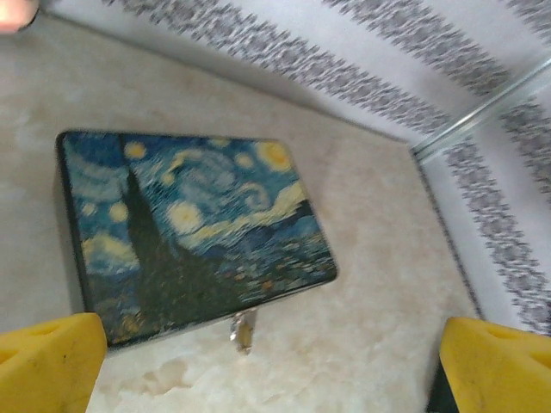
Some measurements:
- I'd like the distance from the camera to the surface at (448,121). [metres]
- 0.771 m
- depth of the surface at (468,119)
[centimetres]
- 74.8 cm
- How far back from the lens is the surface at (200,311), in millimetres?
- 264 mm
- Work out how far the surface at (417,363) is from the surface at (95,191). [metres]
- 0.481 m
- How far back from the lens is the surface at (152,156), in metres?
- 0.304 m
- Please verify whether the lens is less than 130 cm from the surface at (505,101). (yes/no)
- yes
